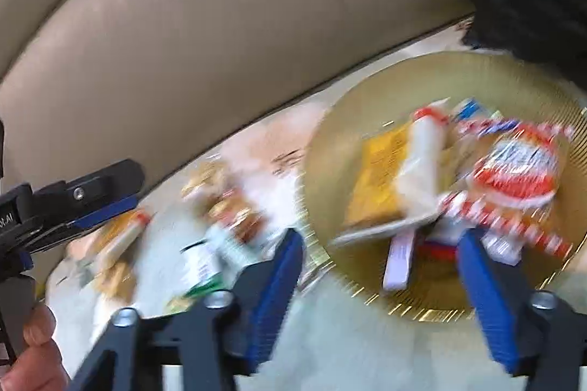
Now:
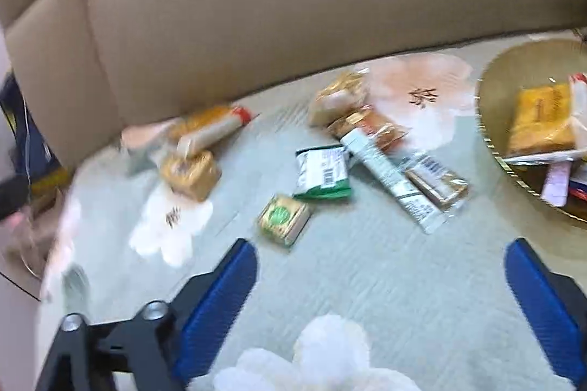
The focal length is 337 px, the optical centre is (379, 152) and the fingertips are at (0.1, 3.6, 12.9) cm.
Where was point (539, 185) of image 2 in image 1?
[383, 259]
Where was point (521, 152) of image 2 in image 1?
[351, 229]
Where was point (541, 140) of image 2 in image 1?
[370, 212]
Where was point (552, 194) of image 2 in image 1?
[395, 270]
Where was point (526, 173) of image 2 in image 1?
[371, 246]
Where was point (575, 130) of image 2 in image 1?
[398, 199]
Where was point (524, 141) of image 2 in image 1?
[355, 214]
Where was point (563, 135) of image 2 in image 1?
[390, 203]
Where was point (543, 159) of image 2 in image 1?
[377, 233]
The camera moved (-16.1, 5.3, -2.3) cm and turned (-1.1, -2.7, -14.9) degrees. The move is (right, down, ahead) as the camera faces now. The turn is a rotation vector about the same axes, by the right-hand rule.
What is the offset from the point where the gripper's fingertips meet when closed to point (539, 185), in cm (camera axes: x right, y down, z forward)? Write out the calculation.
In image 1: (383, 259)
Lens distortion: too large to triangulate
Depth ≈ 32.0 cm
Right of the camera ≈ 16.6 cm
Down from the camera ≈ 3.4 cm
Offset = (right, down, depth) - fingertips = (16.6, 3.4, 32.0) - (0.1, 3.6, 12.9) = (16.5, -0.2, 19.1) cm
Between the fingers? no
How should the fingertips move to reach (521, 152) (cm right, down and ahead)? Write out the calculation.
In image 1: (351, 229)
Lens distortion: small
With the camera's turn undone = (351, 229) rotated by (1.1, 2.7, 14.9) degrees = (349, 214)
Parallax in x = 349 - 521 = -172 px
Pixels from centre = 349 - 379 = -30 px
Depth = (focal length · move right - pixels from centre · move ahead) / parallax = (337 · (-16.1) - (-30) · (-2.3)) / (-172) = (-5425.7 - 69) / (-172) = -5494.7 / (-172) = 31.9 cm
Right of the camera ≈ 14.4 cm
Down from the camera ≈ 0.0 cm
Offset = (right, down, depth) - fingertips = (14.4, 0.0, 31.9) - (0.1, 3.6, 12.9) = (14.3, -3.6, 19.0) cm
Between the fingers? no
